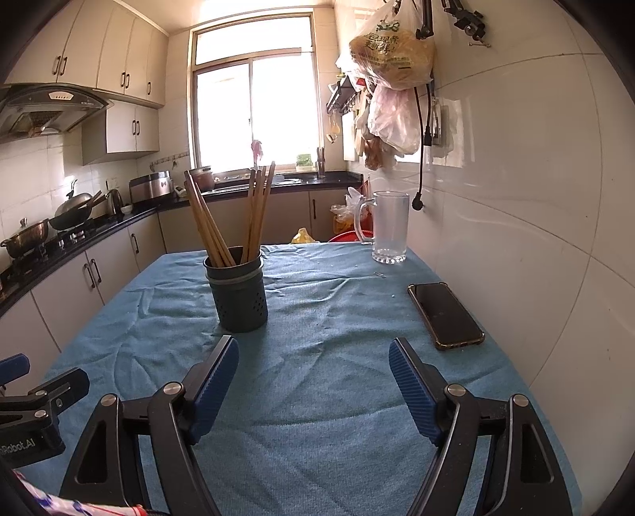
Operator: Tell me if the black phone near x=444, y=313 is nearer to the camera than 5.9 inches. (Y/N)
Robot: N
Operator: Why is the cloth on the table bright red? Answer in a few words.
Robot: It isn't red; it's blue.
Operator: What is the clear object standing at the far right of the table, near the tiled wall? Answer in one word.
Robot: Mug
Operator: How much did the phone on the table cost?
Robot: The photo can't show its price.
